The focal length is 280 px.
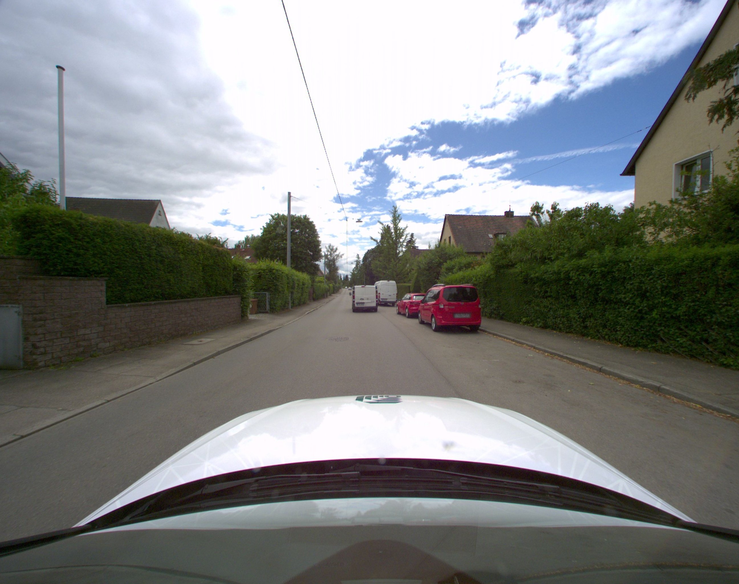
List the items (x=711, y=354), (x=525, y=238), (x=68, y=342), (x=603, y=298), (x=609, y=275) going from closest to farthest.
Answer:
(x=711, y=354)
(x=68, y=342)
(x=609, y=275)
(x=603, y=298)
(x=525, y=238)

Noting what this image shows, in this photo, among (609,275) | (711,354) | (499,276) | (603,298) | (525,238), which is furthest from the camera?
(499,276)

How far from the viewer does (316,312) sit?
2007cm

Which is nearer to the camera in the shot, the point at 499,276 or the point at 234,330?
the point at 234,330

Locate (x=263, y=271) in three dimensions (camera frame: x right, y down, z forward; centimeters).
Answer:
(-697, -117, 1729)

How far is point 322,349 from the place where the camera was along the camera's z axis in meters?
7.14

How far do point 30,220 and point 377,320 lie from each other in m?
11.6

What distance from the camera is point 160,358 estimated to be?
6214 mm

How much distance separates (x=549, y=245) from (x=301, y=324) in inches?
411

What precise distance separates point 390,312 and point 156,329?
45.7 feet

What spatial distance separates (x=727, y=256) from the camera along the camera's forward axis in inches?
182

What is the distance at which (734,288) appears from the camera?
457cm

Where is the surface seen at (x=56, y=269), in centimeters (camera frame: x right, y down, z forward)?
(-675, -44, 587)

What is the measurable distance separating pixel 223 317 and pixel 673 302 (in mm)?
13388

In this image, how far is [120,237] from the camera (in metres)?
6.87

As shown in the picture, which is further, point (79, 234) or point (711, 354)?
point (79, 234)

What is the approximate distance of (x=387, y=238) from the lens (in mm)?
45691

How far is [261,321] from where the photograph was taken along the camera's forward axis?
1325cm

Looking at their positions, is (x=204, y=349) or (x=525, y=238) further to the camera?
(x=525, y=238)

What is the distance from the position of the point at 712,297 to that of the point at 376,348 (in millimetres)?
6433

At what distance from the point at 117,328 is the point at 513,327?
11.8 meters

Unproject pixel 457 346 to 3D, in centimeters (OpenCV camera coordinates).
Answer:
(219, 147, 733)

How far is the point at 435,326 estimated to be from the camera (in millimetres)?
10228
